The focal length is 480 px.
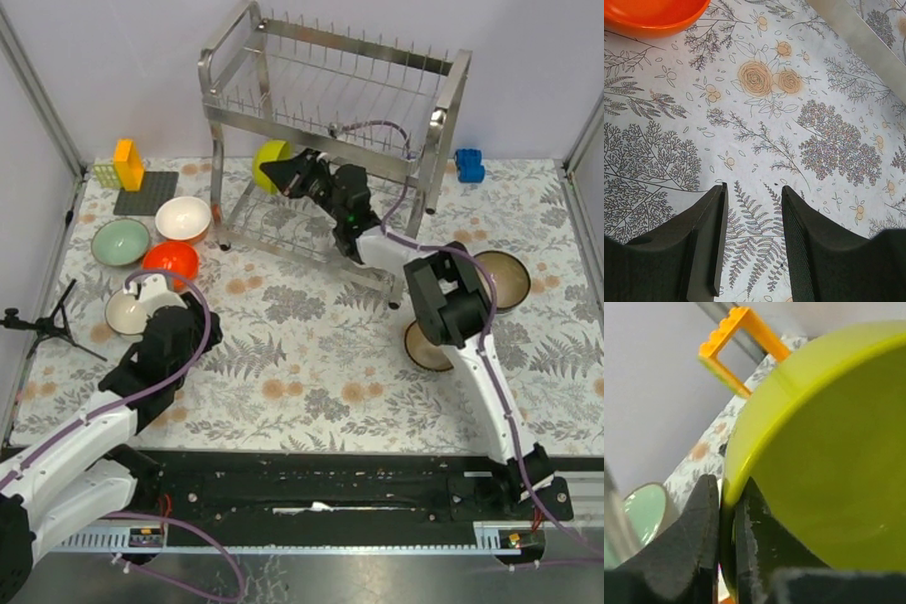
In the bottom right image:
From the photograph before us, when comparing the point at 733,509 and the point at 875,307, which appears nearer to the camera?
the point at 733,509

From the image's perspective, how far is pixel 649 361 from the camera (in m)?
0.612

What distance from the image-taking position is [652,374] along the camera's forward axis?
2.025 feet

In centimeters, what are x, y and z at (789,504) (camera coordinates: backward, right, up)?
(-18.1, 1.2, -1.9)

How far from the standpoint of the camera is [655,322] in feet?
1.976

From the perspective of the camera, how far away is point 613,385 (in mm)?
598

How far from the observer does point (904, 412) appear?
175 mm

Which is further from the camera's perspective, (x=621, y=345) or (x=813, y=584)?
(x=621, y=345)

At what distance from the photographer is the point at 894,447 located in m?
0.183

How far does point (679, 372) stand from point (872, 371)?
49.6cm

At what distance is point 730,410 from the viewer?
23.71 inches

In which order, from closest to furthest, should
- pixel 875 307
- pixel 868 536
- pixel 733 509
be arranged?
1. pixel 733 509
2. pixel 868 536
3. pixel 875 307

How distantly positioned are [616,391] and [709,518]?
53.2cm

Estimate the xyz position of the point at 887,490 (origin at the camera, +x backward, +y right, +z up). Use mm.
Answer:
(-189, 51, -14)

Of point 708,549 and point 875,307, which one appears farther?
point 875,307

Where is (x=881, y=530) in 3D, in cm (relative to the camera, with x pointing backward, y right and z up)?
(-19.0, 4.9, -3.0)

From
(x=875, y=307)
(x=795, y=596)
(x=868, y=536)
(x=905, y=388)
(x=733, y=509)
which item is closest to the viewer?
(x=795, y=596)

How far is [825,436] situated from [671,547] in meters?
0.101

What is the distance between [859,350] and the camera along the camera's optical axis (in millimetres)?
111

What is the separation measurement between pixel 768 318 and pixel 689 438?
194 millimetres

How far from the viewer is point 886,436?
0.181 metres

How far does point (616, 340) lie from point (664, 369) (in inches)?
2.82

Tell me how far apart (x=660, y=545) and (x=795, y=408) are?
0.044m
